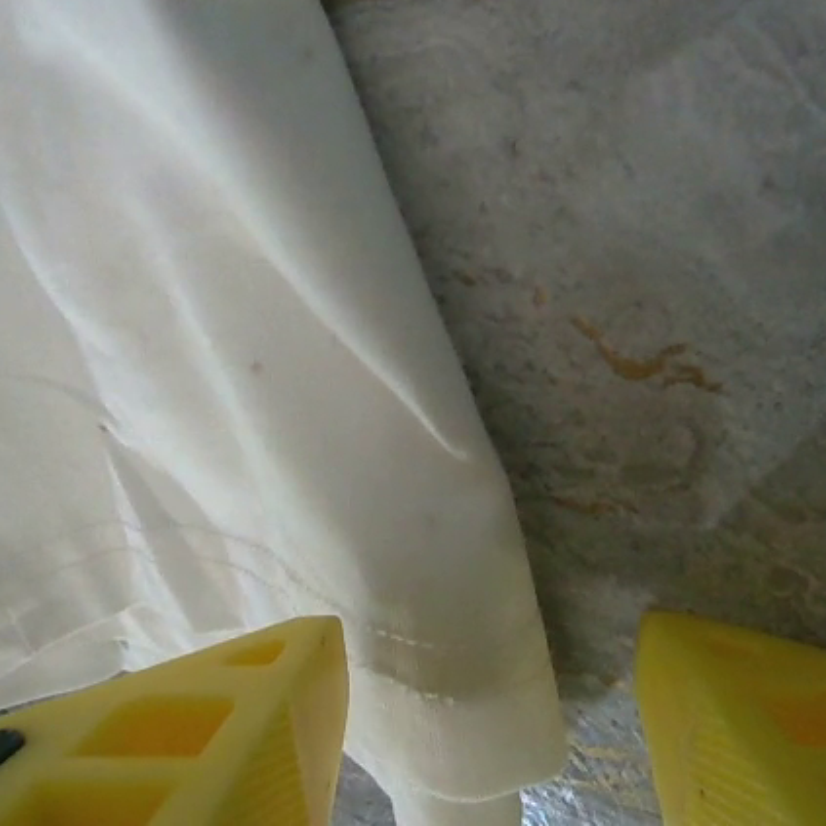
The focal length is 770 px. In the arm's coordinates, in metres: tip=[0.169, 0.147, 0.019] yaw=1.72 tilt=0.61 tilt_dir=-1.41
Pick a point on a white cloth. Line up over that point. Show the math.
White cloth: at (174, 420)
Where the gripper would land: (495, 646)
Offset right in the picture ~ -0.061 m
Offset up in the picture ~ 0.013 m
Picture right, in the arm's axes = (cos(yaw), sin(yaw)) = (cos(1.72), sin(1.72)) = (-0.149, 0.989)
Picture up, in the arm's axes = (-sin(yaw), cos(yaw)) = (-0.989, -0.149)
Move = offset right * picture right + offset up * picture up = -0.061 * (-0.149, 0.989) + 0.013 * (-0.989, -0.149) = (-0.004, -0.062) m
New position = tip + move = (0.169, 0.147) + (-0.004, -0.062) = (0.165, 0.085) m
Length of the move = sqrt((-0.004)**2 + (-0.062)**2) = 0.062 m
Lined up to begin with (within 0.02 m)? 0.062 >= 0.02, so no
